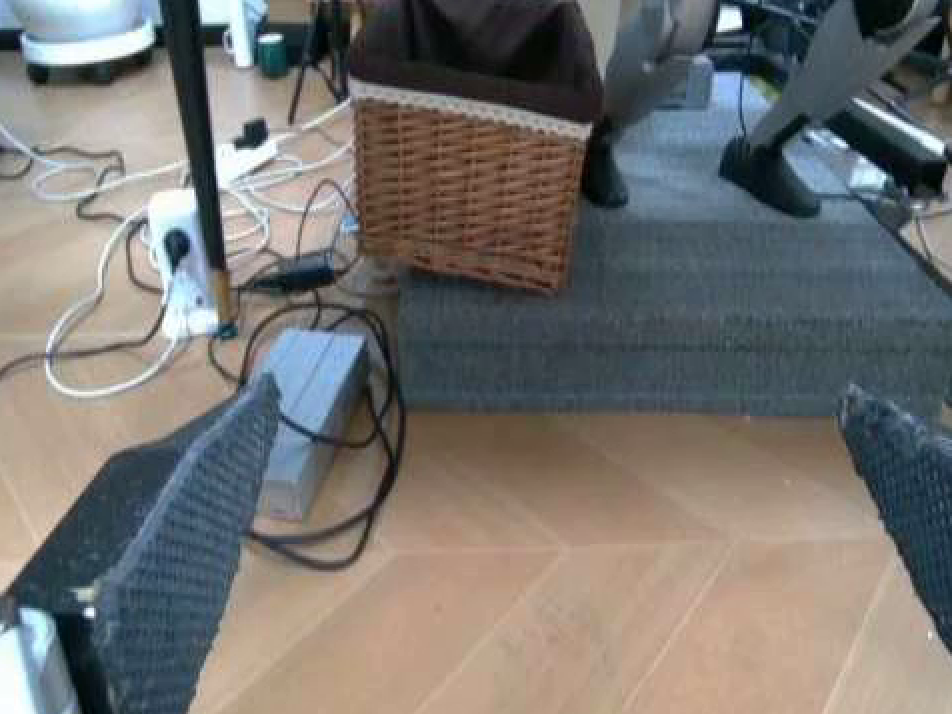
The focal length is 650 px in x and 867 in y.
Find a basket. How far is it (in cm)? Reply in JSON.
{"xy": [475, 133], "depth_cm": 80.6}
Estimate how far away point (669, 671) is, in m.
0.64
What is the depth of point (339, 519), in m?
0.77
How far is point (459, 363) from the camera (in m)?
0.88
